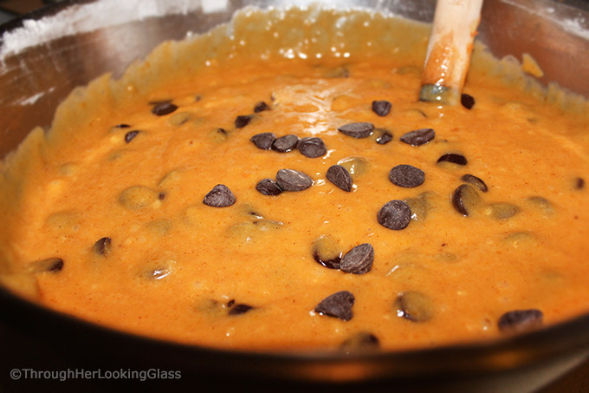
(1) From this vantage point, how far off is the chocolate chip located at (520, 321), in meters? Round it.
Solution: 0.18 m.
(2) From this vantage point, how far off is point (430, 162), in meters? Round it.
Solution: 0.24 m.
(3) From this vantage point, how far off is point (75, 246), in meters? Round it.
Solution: 0.22 m.
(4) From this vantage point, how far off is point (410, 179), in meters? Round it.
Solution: 0.23 m.
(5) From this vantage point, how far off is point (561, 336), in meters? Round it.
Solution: 0.14 m.
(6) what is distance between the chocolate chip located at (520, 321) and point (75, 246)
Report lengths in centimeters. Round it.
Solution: 12 cm.
